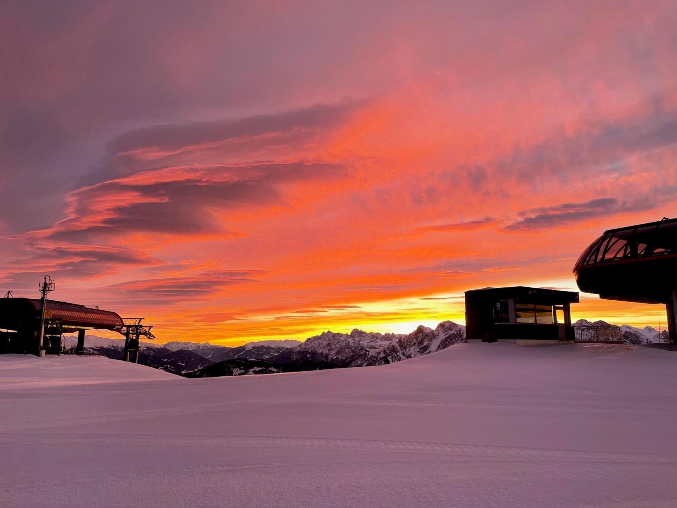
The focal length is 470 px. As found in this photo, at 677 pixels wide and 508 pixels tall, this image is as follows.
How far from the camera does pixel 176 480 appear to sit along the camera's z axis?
6883 mm

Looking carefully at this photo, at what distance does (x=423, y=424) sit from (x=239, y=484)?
18.0 feet

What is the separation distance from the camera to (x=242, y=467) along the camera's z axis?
7.54m

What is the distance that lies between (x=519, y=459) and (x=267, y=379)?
653 inches

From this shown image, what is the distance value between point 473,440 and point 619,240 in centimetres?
2909

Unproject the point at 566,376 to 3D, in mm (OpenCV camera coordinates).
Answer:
(10317, 5522, 21281)

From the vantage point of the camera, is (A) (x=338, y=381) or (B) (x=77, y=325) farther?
(B) (x=77, y=325)

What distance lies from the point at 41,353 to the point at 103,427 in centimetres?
4321

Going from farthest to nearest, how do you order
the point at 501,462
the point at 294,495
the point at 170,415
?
the point at 170,415 > the point at 501,462 > the point at 294,495

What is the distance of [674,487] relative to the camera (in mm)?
6746

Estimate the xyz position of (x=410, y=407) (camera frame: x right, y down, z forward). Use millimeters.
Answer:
(2066, 4389, 13445)

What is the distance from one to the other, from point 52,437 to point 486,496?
8739mm

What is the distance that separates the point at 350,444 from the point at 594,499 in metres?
4.24

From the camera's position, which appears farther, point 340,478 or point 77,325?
point 77,325

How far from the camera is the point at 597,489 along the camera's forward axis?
6.59 meters

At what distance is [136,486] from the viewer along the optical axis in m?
6.62

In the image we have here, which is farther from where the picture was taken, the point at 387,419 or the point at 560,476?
the point at 387,419

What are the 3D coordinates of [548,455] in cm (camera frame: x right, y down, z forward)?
(372, 357, 832)

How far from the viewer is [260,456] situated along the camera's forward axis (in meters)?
8.19

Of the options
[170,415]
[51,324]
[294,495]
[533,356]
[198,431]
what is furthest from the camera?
[51,324]

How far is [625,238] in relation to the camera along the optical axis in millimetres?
32406

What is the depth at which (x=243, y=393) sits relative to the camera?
17438 mm

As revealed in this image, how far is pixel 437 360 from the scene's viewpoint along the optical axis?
31141 millimetres
